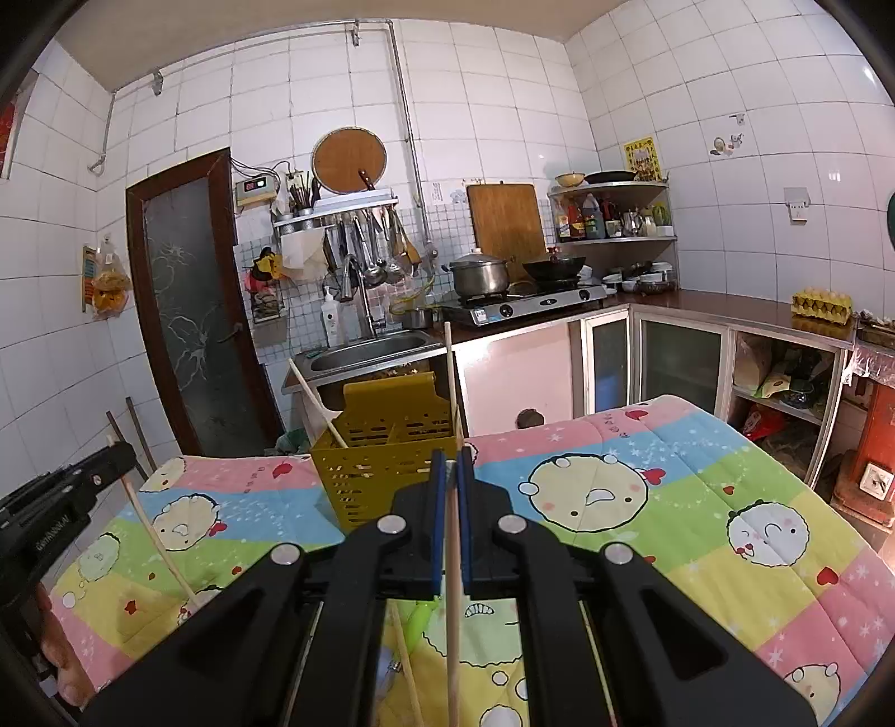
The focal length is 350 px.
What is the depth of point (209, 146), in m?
1.156
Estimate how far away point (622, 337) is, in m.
1.516
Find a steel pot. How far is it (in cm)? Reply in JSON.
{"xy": [476, 273], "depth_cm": 139.5}
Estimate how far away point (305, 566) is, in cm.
6.6
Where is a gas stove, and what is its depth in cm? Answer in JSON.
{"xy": [495, 308], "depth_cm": 132.8}
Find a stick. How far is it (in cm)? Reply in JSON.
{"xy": [399, 629], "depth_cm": 22.6}
